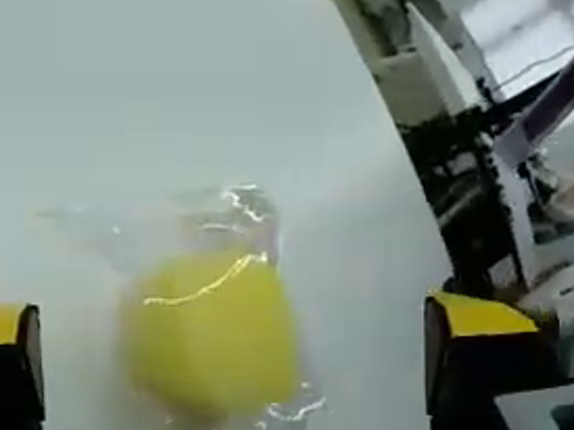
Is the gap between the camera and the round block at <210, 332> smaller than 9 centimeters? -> No.
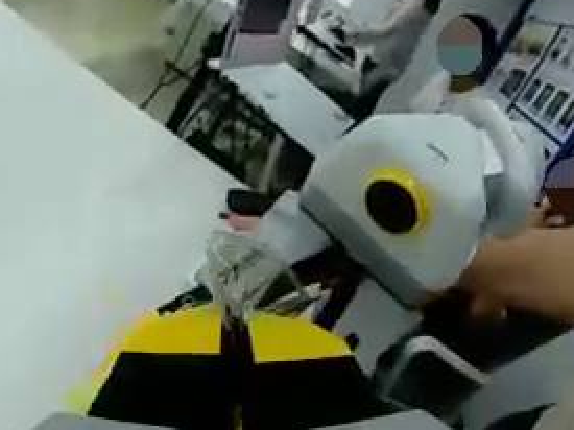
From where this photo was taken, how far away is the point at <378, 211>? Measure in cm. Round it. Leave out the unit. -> 16
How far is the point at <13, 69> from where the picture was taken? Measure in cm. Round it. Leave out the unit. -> 56
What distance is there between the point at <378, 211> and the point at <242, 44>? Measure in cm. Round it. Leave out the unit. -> 71
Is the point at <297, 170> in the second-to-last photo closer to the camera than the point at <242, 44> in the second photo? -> Yes.
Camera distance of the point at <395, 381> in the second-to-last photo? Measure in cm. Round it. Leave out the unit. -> 37
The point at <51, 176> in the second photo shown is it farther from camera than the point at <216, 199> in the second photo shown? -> No.
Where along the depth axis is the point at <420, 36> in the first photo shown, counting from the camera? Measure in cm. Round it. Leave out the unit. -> 186
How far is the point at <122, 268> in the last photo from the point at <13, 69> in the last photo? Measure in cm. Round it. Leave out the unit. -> 38
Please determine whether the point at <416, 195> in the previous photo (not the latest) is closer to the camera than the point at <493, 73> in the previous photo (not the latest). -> Yes.
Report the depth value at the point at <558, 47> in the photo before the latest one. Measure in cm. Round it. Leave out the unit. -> 374
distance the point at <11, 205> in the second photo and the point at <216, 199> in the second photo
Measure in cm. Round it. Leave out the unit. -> 31
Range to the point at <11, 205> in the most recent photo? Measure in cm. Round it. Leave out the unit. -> 41
